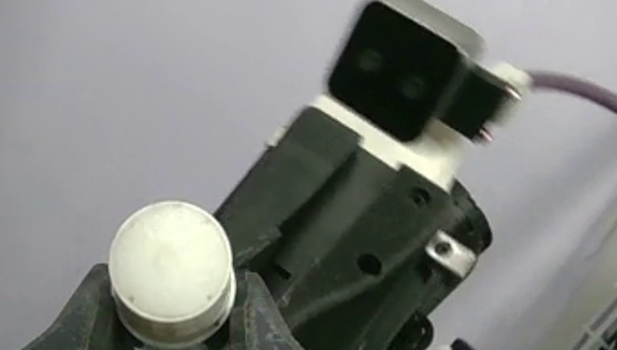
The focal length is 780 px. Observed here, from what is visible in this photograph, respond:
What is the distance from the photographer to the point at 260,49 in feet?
2.517

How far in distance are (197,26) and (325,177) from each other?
53.1cm

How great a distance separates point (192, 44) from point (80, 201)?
0.192 m

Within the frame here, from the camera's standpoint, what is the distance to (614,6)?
84.9cm

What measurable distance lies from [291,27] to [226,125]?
4.51 inches

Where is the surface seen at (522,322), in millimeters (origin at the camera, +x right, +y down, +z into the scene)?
(240, 168, 917)

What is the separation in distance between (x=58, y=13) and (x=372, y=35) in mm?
526

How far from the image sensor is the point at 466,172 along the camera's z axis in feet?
2.839

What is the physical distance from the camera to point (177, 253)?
0.106 m

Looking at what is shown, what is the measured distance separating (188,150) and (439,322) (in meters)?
0.352

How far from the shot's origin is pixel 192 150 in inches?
30.49

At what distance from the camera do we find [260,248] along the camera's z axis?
22.4cm

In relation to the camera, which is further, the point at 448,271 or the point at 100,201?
the point at 100,201

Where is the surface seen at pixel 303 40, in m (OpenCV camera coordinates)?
(-0.007, -0.132, 0.774)

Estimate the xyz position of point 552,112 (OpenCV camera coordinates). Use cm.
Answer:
(25.8, -6.6, 87.1)

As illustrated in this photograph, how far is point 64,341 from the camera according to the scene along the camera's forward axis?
0.100 m

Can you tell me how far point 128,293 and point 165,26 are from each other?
66.5 centimetres

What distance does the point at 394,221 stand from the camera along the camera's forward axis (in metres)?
0.244

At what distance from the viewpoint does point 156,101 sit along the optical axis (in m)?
0.756
